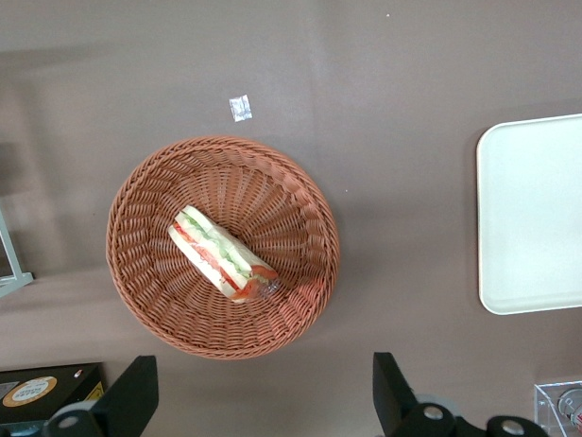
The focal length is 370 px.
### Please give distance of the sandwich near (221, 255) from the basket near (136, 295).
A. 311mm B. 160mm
B. 160mm

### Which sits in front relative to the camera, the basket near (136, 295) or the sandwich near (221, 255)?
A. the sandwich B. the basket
A. the sandwich

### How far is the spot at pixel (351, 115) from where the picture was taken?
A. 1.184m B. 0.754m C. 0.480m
C. 0.480m

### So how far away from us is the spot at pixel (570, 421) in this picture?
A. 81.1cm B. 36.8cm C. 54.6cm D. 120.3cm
C. 54.6cm

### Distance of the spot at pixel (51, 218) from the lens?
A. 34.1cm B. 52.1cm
B. 52.1cm

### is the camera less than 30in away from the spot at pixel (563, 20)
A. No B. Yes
B. Yes

